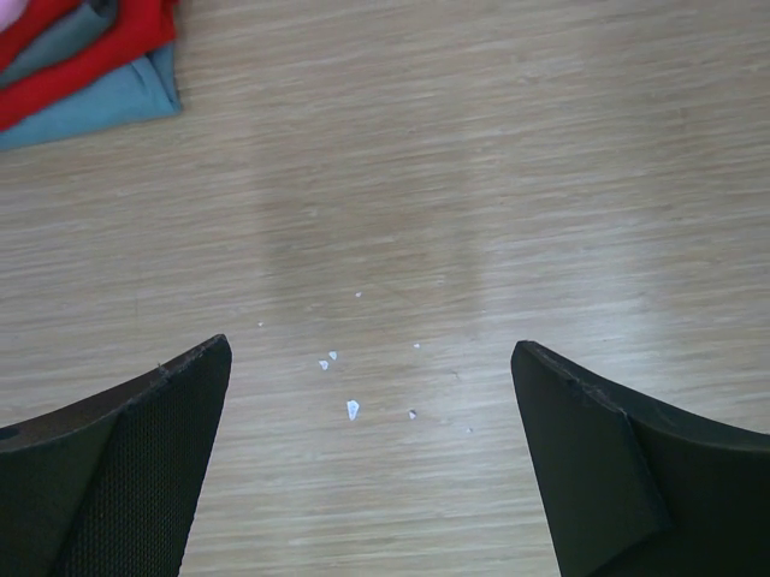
Please say if the cloth at column 137, row 93 is on the left or right of the tool.

left

how far the salmon-red t-shirt at column 142, row 29 from gripper fingers
(Unit: cm) Roughly is fine. Just the number.

30

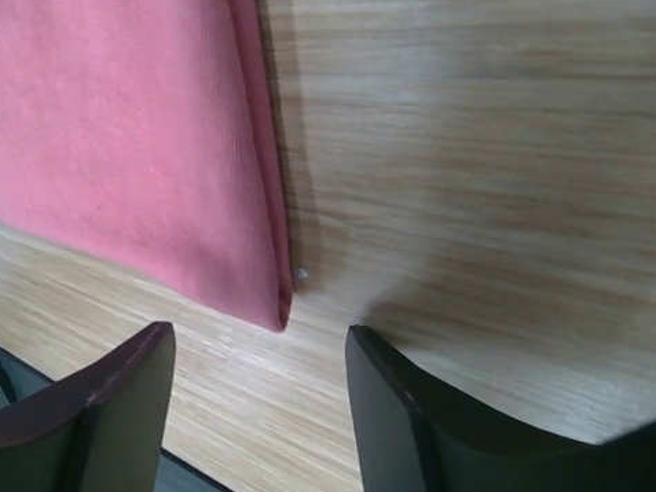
Please say if the cloth at column 74, row 85 is on the left or right of the tool.

left

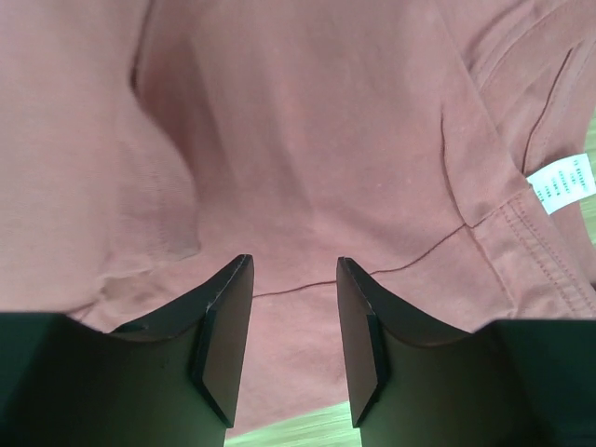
Please say if the cloth at column 182, row 135 is on the left or right of the tool.

left

